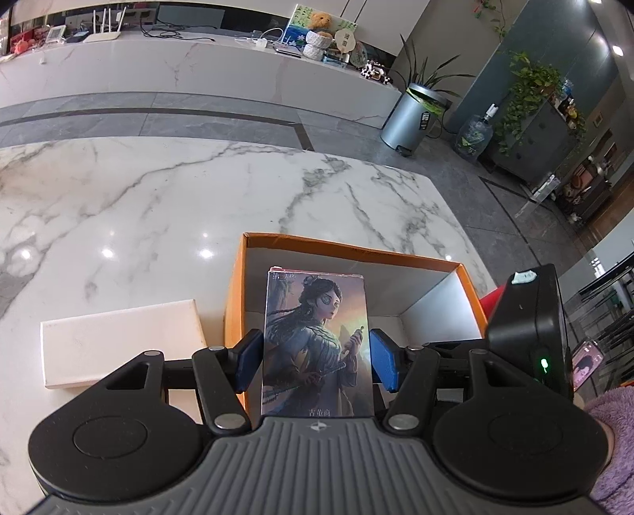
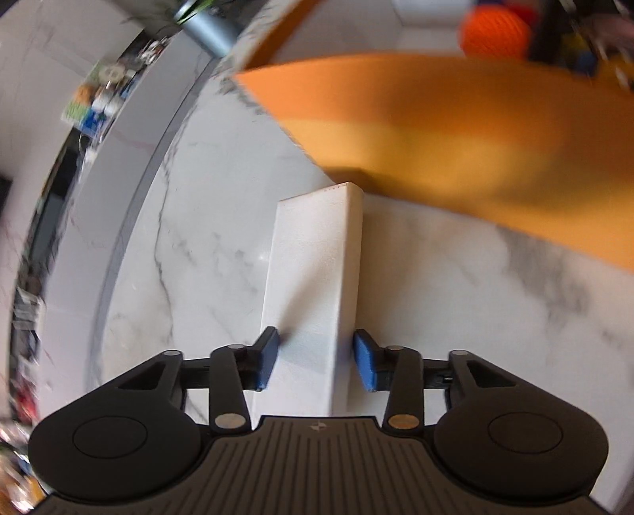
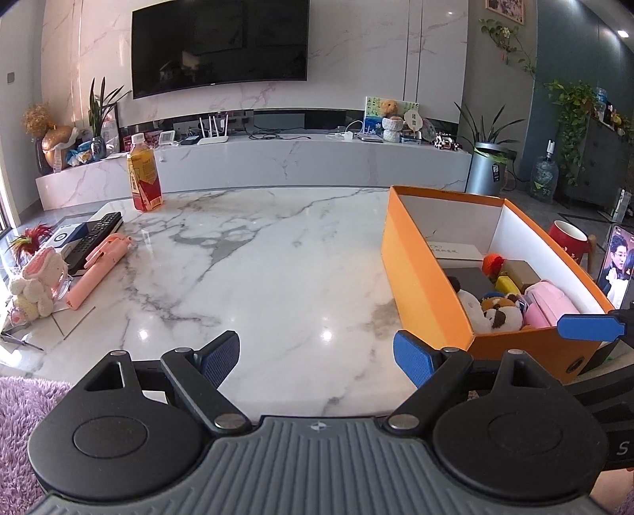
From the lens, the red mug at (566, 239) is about 389mm away.
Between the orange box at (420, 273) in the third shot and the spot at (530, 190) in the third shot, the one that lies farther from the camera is the spot at (530, 190) in the third shot.
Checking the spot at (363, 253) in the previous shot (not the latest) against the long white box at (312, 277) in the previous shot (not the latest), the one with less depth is the long white box at (312, 277) in the previous shot (not the latest).
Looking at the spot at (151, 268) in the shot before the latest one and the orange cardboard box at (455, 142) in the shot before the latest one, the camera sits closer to the orange cardboard box at (455, 142) in the shot before the latest one.
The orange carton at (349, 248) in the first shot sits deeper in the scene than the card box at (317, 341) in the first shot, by 84mm.
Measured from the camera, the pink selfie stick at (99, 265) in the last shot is 381mm away.
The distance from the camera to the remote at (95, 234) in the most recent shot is 455mm.
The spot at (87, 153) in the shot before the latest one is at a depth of 1133mm.
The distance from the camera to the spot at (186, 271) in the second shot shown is 267mm.
